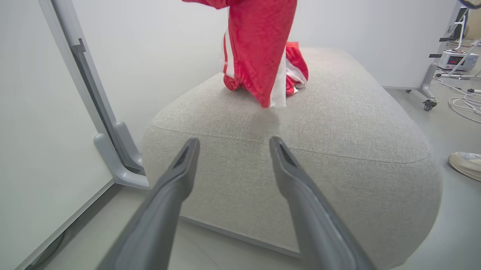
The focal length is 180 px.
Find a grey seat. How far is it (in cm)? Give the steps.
Pixel: (338, 124)
Endpoints: (150, 123), (440, 174)
Apparent span = √((440 − 150)² + (174 − 123)²) = 294 px
Physical span ≈ 49.8 cm
Distance from the camera = focal length × physical span ÷ apparent span = 180 × 49.8 ÷ 294 = 30.5 cm
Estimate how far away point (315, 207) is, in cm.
6.1
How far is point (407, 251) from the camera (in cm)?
26.7
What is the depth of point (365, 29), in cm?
102.3
